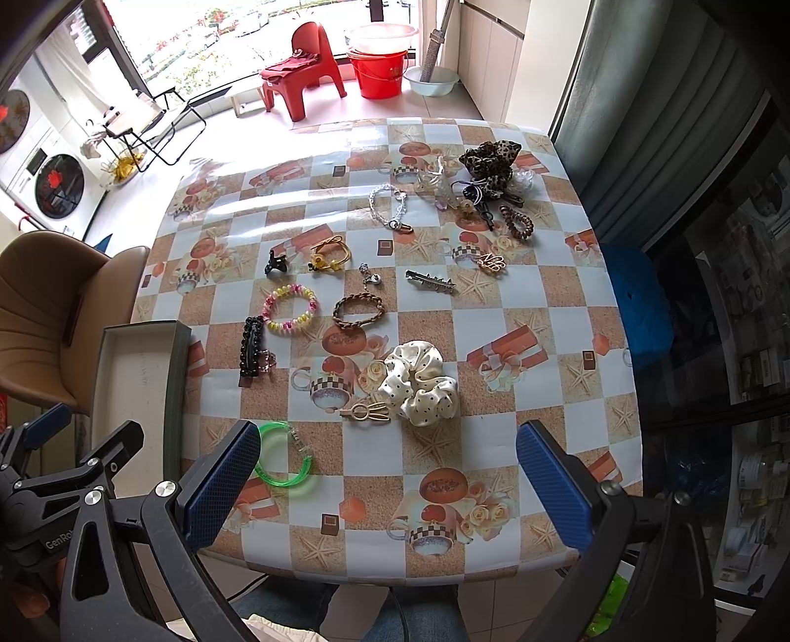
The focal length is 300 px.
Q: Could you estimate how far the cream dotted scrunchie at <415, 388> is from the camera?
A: 30.6 centimeters
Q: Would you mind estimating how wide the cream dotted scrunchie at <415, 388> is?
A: 6.8 centimeters
